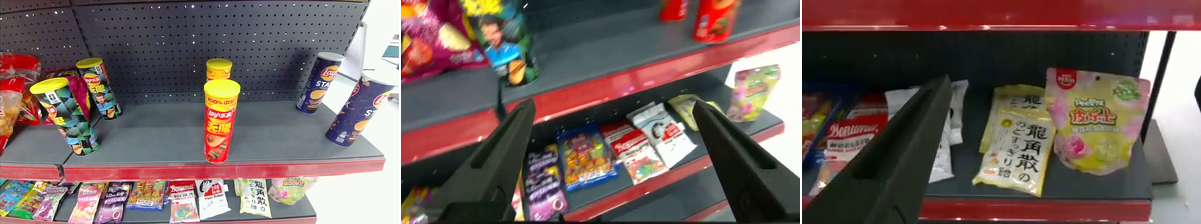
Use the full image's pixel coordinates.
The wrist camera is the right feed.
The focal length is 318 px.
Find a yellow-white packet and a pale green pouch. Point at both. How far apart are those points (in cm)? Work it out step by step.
Yellow-white packet: at (1018, 140), depth ≈ 64.1 cm
Pale green pouch: at (1097, 121), depth ≈ 54.7 cm
Difference across the image ≈ 15.3 cm
Depth difference = 64.1 - 54.7 = 9.4 cm
Distance = sqrt(difference across the image^2 + depth difference^2) = sqrt(15.3^2 + 9.4^2) = 18.0 cm
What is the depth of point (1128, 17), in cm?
28.1
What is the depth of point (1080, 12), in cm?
28.0
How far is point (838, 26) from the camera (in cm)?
28.9
